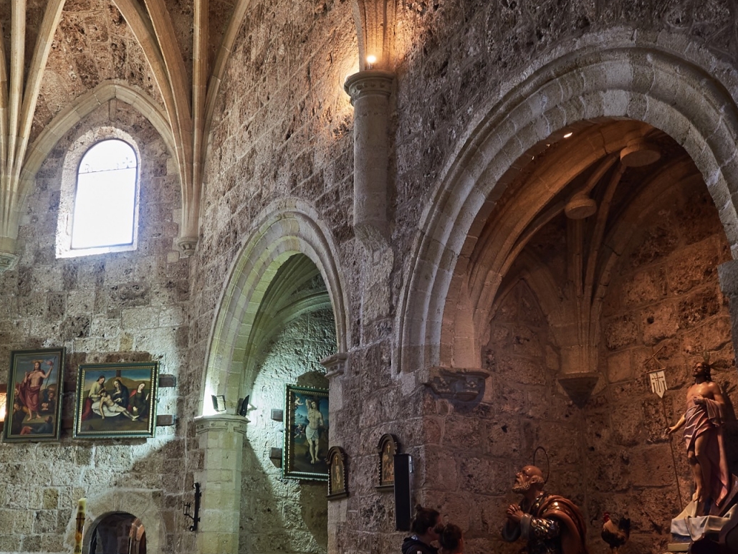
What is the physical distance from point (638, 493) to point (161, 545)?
716 cm

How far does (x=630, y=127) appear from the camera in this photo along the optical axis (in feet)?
25.1

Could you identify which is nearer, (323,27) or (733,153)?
(733,153)

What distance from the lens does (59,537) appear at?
13.7 meters

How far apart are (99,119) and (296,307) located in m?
4.94

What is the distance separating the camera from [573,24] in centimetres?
706

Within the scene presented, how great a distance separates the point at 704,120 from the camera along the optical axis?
5.77 meters

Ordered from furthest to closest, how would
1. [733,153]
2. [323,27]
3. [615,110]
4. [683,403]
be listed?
[323,27] → [683,403] → [615,110] → [733,153]

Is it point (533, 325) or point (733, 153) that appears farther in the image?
point (533, 325)

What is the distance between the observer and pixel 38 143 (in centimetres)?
1588

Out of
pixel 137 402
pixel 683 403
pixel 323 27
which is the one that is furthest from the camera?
pixel 137 402

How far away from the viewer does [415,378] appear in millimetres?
8300

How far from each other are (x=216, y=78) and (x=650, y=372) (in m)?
8.24

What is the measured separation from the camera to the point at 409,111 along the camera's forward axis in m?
9.15

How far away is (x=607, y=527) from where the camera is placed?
846 centimetres

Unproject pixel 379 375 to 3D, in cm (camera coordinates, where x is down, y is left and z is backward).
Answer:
(92, -9, -891)

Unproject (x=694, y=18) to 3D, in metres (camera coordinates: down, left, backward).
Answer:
(-1.53, -1.94, -5.96)

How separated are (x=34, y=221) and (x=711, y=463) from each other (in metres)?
11.6

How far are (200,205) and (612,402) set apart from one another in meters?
7.44

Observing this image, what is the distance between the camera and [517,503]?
8.34 m

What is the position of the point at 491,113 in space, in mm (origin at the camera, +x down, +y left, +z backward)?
(-1282, -964, -7765)

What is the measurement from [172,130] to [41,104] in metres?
2.70

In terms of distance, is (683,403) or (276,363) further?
(276,363)
